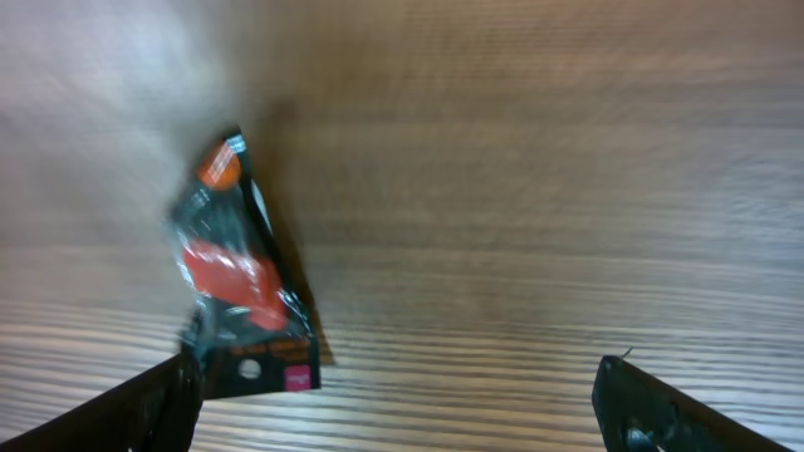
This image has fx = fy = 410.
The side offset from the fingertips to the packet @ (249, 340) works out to 8.1 cm to the left.
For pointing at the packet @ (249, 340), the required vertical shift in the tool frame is down.
